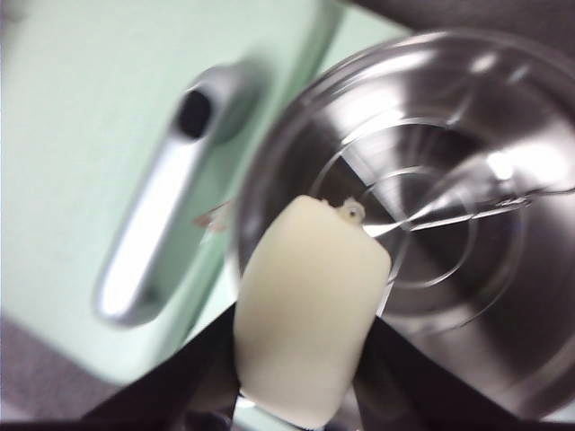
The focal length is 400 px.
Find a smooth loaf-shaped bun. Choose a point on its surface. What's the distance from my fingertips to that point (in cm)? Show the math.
Where the fingertips would meet: pixel (298, 311), depth: about 12.3 cm
Smooth loaf-shaped bun: pixel (314, 280), depth: about 8.9 cm
Forward = object depth - fingertip depth = 8.9 - 12.3 = -3.4 cm
Right of the fingertips: about 0.3 cm
Down from the fingertips: about -1.5 cm
Distance = sqrt(forward^2 + right^2 + down^2) = sqrt((-3.4)^2 + 0.3^2 + (-1.5)^2) = 3.7 cm
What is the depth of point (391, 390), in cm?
8.0
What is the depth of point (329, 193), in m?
0.212
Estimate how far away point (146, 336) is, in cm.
23.4
